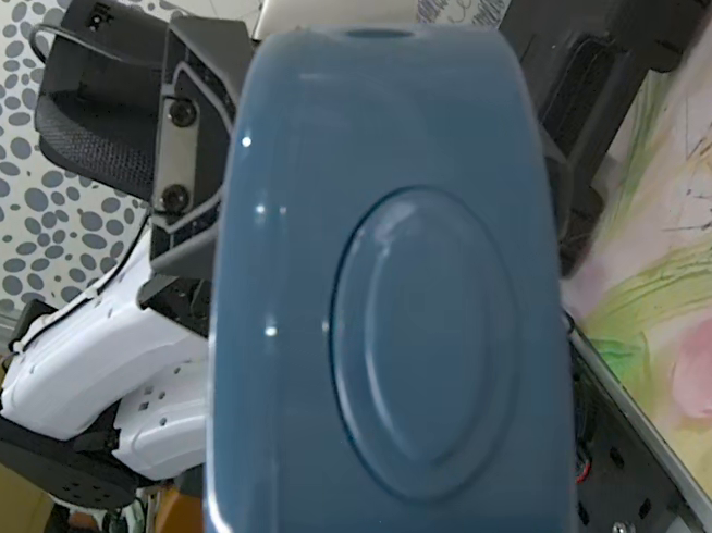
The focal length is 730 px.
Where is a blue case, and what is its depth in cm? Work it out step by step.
Position in the image: (388, 490)
Opposite edges: (211, 434), (571, 434)
Span in the image = 571 − 211 = 360 px
True span ≈ 3.7 cm
Depth = focal length × true span / span in the image = 730 × 3.7 / 360 = 7.5 cm
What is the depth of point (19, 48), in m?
0.628
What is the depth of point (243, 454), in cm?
7.4
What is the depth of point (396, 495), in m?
0.073
